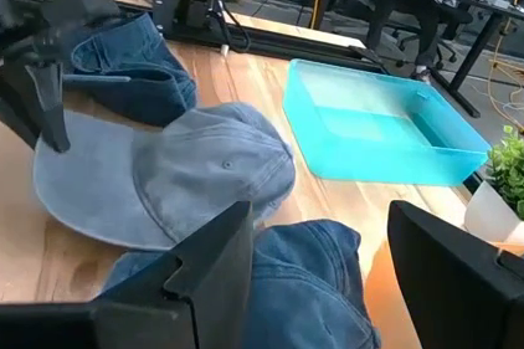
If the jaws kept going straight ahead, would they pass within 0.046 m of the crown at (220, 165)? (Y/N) N
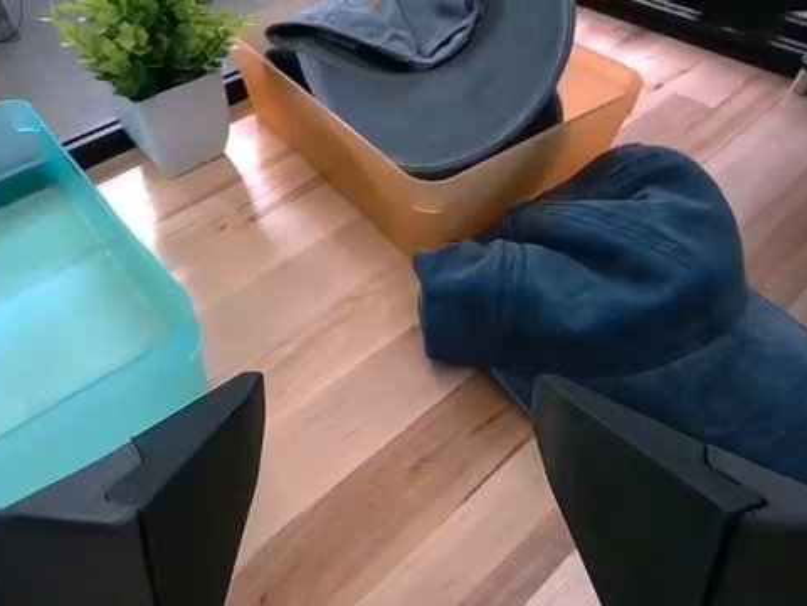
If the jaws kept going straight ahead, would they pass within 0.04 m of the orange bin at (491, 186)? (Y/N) N
